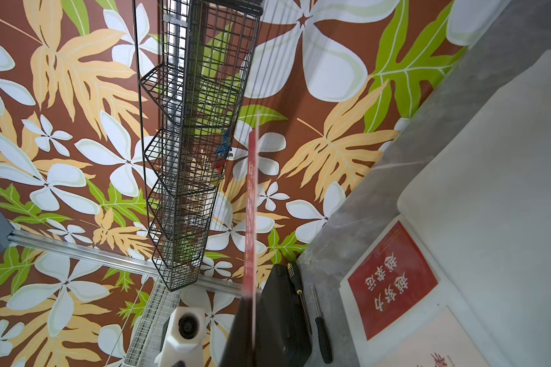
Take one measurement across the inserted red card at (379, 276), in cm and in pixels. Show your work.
Physical size: about 9.2 cm
Edges: (365, 258), (407, 311)
Size in the image = sqrt((407 - 365)^2 + (311 - 258)^2) = 68 px
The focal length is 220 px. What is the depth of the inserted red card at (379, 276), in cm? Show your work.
Depth = focal length * physical size / size in the image = 220 * 9.2 / 68 = 29.8 cm
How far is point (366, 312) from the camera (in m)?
0.34
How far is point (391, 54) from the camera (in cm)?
32.9
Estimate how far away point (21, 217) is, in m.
0.70
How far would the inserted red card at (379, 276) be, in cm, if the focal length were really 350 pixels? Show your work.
Depth = focal length * physical size / size in the image = 350 * 9.2 / 68 = 47.4 cm
